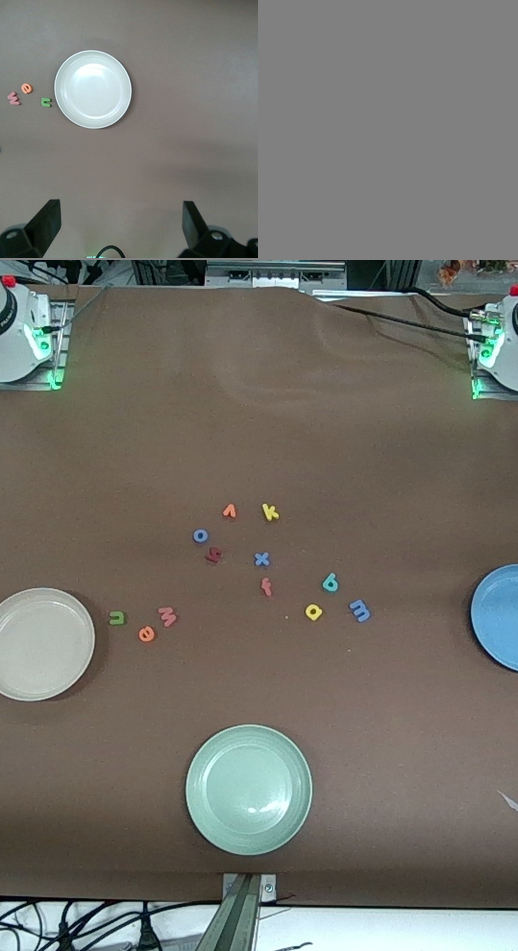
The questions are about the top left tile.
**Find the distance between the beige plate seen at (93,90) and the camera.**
Around 55.4 centimetres

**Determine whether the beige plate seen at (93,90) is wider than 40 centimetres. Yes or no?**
No

